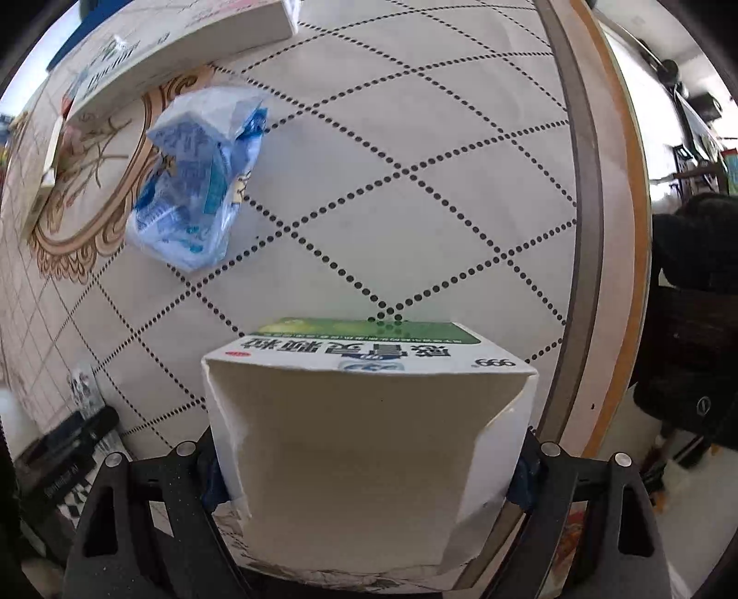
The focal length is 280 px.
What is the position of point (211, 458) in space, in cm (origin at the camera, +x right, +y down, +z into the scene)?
(-4.6, 4.3, 6.9)

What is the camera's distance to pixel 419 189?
0.555ft

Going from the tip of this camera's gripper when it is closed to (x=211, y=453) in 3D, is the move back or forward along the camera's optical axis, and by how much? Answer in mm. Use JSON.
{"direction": "back", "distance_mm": 58}

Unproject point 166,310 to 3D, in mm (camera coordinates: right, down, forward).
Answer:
(-149, -3, 180)

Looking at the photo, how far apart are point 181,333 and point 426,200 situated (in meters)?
0.20

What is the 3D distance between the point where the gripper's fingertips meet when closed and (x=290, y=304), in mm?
83

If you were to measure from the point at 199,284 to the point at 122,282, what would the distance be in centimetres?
8.6

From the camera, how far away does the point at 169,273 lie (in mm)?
176

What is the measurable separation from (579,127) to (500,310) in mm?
181

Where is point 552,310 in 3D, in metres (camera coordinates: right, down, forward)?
(0.136, -0.002, 0.176)

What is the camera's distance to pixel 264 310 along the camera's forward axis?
182 millimetres

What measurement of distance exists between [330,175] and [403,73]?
10.0cm

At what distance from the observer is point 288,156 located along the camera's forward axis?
0.556 feet

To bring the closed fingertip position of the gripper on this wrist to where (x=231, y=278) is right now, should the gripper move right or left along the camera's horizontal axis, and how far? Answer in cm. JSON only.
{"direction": "left", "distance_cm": 9.1}

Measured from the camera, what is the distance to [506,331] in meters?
0.18

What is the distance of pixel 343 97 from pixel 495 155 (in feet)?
0.37

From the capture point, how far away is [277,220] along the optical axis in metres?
0.17

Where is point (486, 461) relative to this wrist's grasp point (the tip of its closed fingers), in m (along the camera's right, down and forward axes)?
(0.031, 0.002, -0.066)

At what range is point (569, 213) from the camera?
165 millimetres

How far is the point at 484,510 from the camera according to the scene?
0.07 meters

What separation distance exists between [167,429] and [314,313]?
0.578 ft

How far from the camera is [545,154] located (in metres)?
0.16
